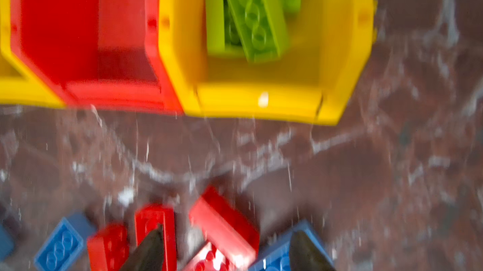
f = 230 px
To aim at the yellow plastic bin @ (336,19), where should the TCP go, across and up or down?
[a] left 7 centimeters, then up 7 centimeters [b] right 7 centimeters, then down 7 centimeters [c] left 7 centimeters, then down 7 centimeters [d] right 7 centimeters, then up 7 centimeters
Answer:
[d] right 7 centimeters, then up 7 centimeters
What's the approach-axis offset to the yellow plastic bin @ (336,19) from the fingertips?
[a] 2 centimeters [b] 4 centimeters [c] 10 centimeters [d] 6 centimeters
Answer:
[c] 10 centimeters
